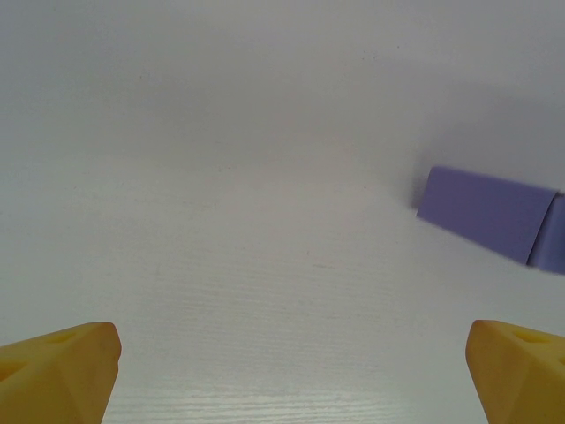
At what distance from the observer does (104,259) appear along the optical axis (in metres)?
0.218

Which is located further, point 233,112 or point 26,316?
point 233,112

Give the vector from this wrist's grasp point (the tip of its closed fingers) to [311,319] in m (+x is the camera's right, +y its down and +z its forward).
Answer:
(0.021, 0.042, 0.155)

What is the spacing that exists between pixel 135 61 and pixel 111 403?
8.69 inches

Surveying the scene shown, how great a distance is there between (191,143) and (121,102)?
2.05 inches

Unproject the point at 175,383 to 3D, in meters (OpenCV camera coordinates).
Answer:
(-0.066, 0.109, 0.218)

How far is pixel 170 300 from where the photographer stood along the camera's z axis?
0.225 meters

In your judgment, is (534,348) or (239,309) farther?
(239,309)

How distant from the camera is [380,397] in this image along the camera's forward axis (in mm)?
254

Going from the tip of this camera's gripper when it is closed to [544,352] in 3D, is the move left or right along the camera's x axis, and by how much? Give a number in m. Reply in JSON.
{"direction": "right", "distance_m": 0.053}

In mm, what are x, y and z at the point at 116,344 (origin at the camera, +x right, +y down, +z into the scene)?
(-45, 36, 94)

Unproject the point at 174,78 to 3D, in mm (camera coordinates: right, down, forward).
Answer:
(-74, -94, 241)

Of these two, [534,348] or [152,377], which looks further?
[152,377]

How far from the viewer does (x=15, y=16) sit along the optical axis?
0.712 ft

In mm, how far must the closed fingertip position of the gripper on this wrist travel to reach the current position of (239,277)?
149

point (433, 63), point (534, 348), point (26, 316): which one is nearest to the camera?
point (534, 348)

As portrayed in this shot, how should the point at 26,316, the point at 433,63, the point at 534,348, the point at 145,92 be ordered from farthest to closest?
the point at 433,63 > the point at 145,92 > the point at 26,316 > the point at 534,348

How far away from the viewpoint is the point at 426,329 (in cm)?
27.2

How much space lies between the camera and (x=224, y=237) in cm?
24.0

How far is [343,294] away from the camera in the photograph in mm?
258

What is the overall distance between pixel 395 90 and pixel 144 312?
25.8cm

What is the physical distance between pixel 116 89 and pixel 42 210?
0.091 meters

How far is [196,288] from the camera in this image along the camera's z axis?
0.755 feet

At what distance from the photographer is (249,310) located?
237 millimetres

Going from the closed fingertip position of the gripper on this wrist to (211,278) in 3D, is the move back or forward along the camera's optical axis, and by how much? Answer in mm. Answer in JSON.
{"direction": "forward", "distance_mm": 141}

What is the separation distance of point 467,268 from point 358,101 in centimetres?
16.8

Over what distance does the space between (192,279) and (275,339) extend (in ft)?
0.233
